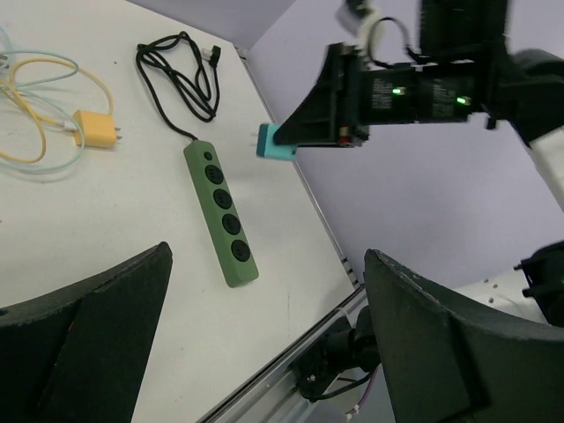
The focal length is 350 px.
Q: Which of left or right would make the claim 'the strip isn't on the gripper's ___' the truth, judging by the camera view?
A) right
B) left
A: A)
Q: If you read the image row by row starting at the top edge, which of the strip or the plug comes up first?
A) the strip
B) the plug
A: B)
